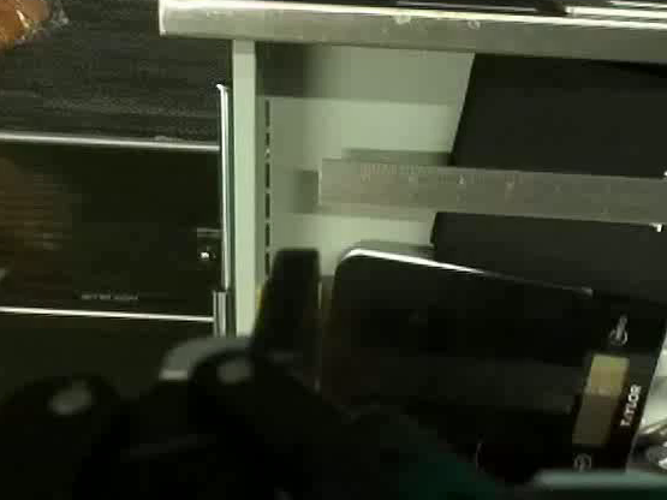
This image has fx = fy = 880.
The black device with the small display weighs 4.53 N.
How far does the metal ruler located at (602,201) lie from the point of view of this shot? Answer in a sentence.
Judging by eye, the metal ruler located at (602,201) is 0.475 m from the camera.

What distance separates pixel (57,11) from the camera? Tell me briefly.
The image puts pixel (57,11) at a depth of 1.280 m.

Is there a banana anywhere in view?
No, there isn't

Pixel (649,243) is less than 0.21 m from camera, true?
no

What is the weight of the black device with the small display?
It weighs 4.53 N.

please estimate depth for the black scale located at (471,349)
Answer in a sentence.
The z-distance from the camera to the black scale located at (471,349) is 0.538 m.

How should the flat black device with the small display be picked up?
Hold it level by its edges

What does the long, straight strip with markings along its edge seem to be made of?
It seems to be made of metal.

